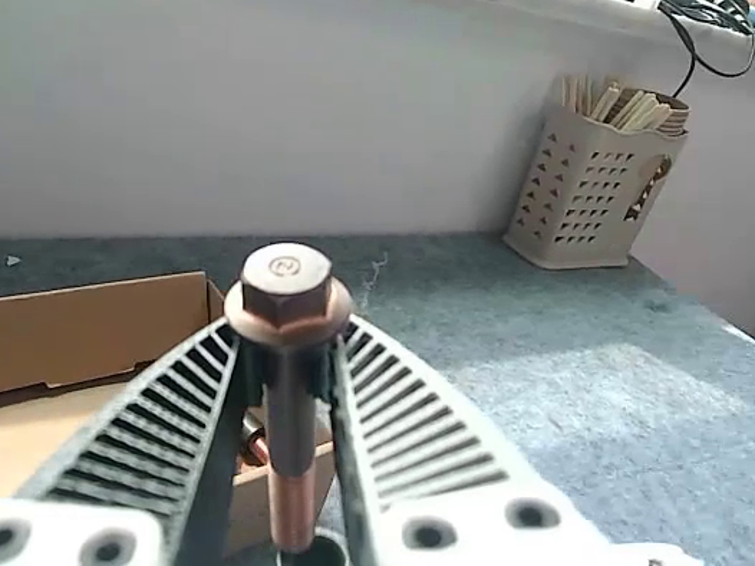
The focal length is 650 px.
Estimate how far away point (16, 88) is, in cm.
44.0
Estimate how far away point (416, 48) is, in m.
0.56
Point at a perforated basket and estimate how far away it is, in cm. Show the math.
Pixel: (593, 171)
Edge pixels: (566, 266), (615, 130)
Size in pixels = √((615 − 566)² + (266 − 130)²) = 145 px
Physical size ≈ 15.0 cm
Depth = focal length × physical size ÷ size in pixels = 650 × 15.0 ÷ 145 = 67.2 cm
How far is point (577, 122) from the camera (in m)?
0.64
